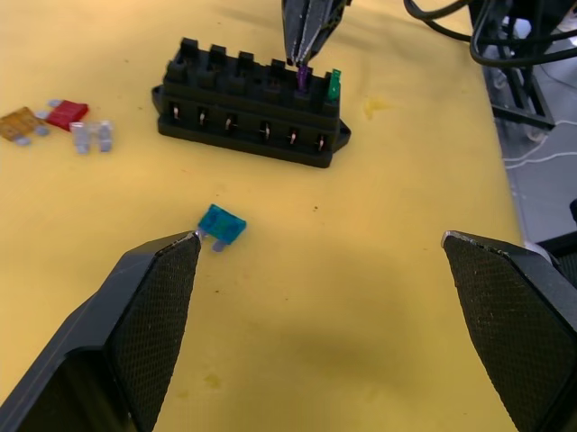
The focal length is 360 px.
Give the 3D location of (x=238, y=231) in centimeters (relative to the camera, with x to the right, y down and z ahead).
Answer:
(-2.1, 0.8, 15.3)

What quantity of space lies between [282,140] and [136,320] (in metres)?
0.14

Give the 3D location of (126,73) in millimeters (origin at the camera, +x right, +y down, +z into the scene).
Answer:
(-94, -81, 206)

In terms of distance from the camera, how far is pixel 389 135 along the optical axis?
221 millimetres

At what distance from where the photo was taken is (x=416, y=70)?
0.28m

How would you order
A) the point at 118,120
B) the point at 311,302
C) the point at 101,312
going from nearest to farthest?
the point at 101,312 < the point at 311,302 < the point at 118,120

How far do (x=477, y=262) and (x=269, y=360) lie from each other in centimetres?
7.8

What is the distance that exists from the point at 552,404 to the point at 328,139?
0.15 metres

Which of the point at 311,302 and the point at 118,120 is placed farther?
the point at 118,120

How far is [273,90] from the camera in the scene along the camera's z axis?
174mm

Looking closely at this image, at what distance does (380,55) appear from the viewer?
276 mm

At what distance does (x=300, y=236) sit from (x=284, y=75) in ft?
0.28

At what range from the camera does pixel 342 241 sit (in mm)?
167

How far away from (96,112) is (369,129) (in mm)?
156

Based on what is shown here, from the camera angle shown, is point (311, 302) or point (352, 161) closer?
point (311, 302)

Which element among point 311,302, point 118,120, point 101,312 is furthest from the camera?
point 118,120

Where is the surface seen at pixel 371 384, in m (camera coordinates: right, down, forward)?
(0.031, 0.063, 0.128)

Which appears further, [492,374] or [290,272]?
[290,272]

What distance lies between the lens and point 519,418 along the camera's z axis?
69mm

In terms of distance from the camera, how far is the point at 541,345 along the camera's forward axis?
0.06 m

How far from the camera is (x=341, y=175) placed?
195mm

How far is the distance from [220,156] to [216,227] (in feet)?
0.17

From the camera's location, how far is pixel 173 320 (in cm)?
8.1
